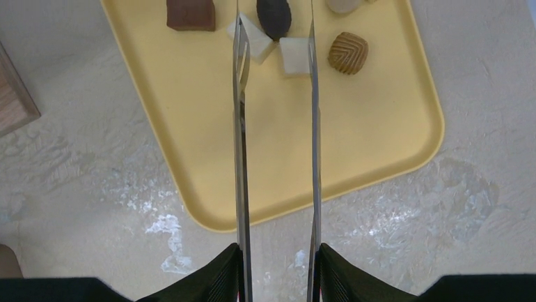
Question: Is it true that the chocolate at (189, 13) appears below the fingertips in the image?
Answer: No.

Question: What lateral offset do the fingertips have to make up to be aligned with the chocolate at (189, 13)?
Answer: It's 2.7 inches left.

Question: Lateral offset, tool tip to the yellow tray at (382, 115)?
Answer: For the yellow tray at (382, 115): 3.3 inches right.

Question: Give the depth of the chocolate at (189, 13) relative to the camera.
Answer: It's roughly 9.0 inches from the lens.

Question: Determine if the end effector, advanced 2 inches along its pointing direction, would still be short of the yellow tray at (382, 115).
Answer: yes

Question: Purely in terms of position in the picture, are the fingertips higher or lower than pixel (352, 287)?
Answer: In the picture, the fingertips appear higher than pixel (352, 287).

